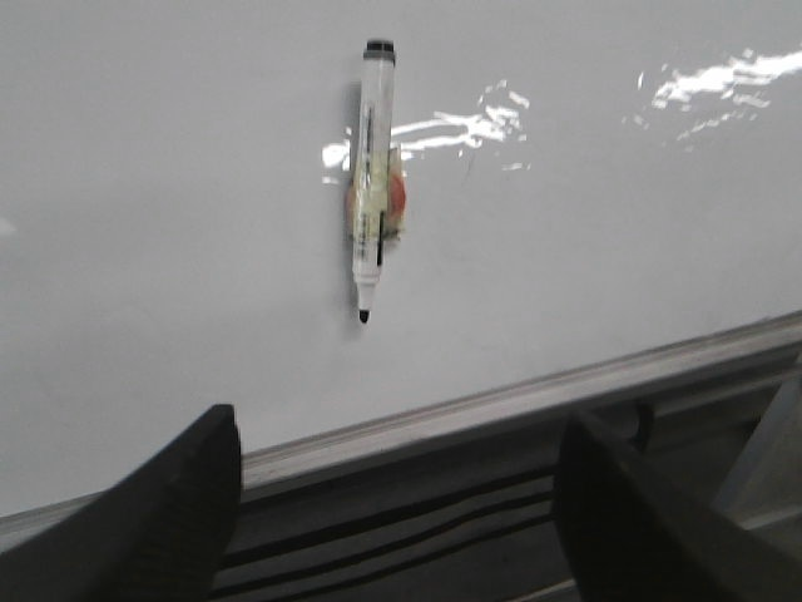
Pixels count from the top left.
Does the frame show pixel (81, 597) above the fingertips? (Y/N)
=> N
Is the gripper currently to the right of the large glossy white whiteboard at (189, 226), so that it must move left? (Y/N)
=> Y
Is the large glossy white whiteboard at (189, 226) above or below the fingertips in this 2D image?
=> Above
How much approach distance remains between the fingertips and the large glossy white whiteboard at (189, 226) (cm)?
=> About 20.4 cm
